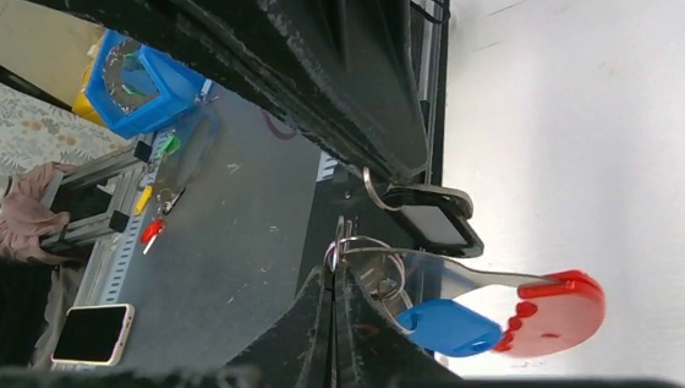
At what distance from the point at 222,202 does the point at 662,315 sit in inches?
19.60

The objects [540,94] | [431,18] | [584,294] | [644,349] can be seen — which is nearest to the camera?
[584,294]

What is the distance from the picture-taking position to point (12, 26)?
2.49 meters

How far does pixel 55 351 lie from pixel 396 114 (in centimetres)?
77.7

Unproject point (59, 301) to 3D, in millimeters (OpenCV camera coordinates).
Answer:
(-518, 197, 950)

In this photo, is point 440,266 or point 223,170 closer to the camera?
point 440,266

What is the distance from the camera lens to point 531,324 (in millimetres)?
174

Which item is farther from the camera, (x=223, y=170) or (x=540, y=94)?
(x=223, y=170)

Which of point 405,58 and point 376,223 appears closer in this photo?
point 405,58

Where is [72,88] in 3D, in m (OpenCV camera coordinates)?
(-1.339, -0.520, 2.621)

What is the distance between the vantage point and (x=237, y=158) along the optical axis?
0.69 m

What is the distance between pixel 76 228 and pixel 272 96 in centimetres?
86.3

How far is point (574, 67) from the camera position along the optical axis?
443 millimetres

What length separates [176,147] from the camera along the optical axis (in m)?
0.81

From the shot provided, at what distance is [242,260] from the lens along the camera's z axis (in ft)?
1.95

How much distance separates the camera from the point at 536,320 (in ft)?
0.57

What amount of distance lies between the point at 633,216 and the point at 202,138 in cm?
58.6

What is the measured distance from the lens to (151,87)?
0.84 meters

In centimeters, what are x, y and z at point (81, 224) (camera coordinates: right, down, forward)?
(-42.8, 5.1, 85.9)

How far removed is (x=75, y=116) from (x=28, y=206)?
5.795ft

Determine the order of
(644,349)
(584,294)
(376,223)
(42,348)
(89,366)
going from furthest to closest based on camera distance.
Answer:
1. (42,348)
2. (89,366)
3. (376,223)
4. (644,349)
5. (584,294)

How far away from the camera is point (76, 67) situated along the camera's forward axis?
266.1 cm

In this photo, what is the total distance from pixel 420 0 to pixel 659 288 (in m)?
0.40
